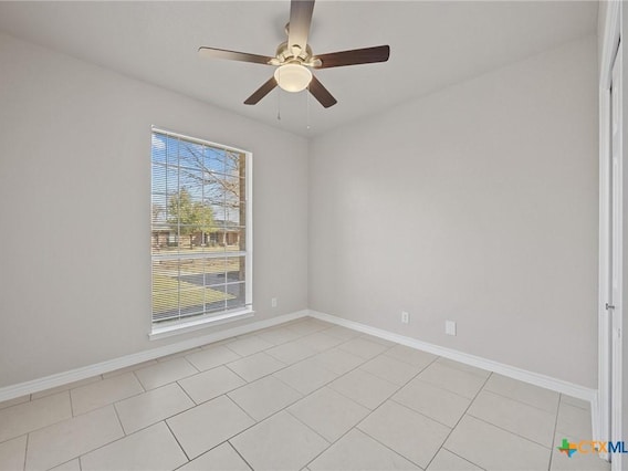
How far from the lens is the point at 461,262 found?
2.94 meters

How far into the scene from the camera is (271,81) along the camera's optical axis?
2159 mm

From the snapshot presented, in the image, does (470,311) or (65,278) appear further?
(470,311)

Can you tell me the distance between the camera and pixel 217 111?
336 centimetres

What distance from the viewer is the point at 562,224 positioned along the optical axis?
2418mm

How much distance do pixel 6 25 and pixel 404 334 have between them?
439cm

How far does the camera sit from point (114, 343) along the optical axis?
2.59m

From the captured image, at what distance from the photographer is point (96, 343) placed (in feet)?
8.15

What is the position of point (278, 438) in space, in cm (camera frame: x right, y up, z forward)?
(-23, -126, 179)

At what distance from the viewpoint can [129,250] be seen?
271 centimetres

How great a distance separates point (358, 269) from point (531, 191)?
195 cm

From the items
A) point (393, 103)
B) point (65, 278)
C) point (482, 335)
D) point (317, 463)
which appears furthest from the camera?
point (393, 103)

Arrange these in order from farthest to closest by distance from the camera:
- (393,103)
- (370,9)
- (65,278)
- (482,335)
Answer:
(393,103) → (482,335) → (65,278) → (370,9)

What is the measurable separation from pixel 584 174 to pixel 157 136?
3768 mm

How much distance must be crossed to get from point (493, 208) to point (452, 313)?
108 centimetres

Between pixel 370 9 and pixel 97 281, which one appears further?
pixel 97 281

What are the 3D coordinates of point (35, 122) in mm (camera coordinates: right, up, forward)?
(-2208, 898, 2191)

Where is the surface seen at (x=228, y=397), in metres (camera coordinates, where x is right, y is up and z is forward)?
(-0.67, -1.25, 2.21)

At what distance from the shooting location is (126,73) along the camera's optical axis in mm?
2627

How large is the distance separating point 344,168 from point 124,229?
2695 millimetres

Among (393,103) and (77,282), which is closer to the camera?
(77,282)

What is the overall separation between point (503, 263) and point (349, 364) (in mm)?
1676

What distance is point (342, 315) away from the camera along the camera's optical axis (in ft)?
13.1
